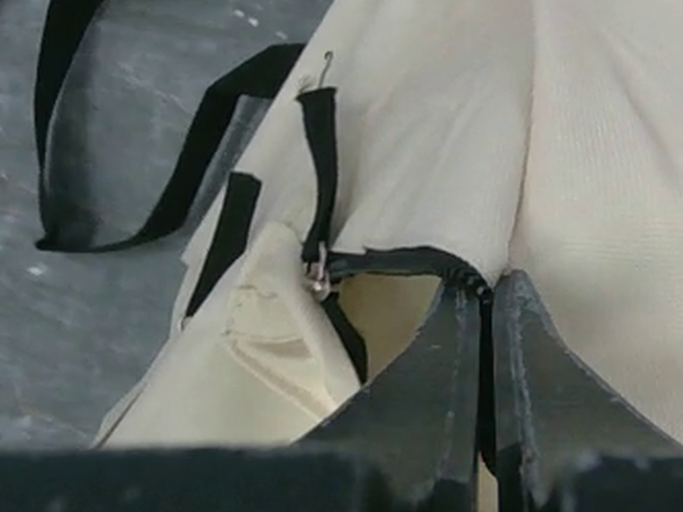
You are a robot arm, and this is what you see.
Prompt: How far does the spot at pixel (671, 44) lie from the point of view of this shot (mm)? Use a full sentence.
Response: In camera coordinates, the spot at pixel (671, 44) has a depth of 270 mm.

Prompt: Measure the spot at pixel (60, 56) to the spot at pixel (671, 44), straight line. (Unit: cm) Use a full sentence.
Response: The distance from the spot at pixel (60, 56) to the spot at pixel (671, 44) is 25.2 cm.

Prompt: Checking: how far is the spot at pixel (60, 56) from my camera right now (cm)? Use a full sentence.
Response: Looking through the camera, the spot at pixel (60, 56) is about 39.1 cm away.

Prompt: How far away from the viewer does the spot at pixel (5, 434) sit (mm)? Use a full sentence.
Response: The depth of the spot at pixel (5, 434) is 378 mm.

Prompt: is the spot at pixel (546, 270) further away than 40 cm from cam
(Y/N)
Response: N

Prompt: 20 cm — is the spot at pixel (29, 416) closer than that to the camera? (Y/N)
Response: N

